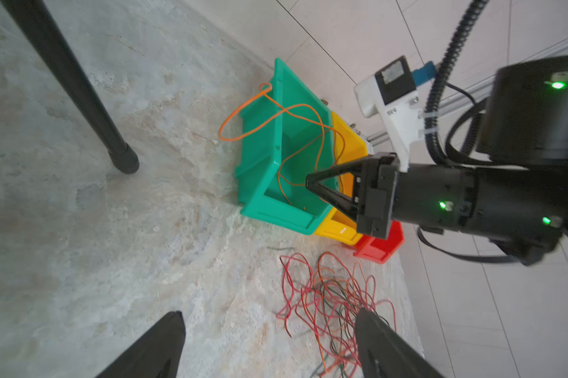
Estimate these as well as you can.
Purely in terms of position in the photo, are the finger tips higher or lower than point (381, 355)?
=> In the photo, the finger tips appear higher than point (381, 355).
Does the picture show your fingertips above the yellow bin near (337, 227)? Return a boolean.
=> False.
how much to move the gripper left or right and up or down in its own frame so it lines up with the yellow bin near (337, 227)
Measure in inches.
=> Move the gripper 4.2 in to the right and 4.1 in down.
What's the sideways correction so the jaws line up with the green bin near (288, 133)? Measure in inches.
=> 1.2 in to the right, roughly.
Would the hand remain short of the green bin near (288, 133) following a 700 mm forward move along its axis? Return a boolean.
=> False
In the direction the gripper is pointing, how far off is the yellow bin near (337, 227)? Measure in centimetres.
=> Approximately 21.8 cm.
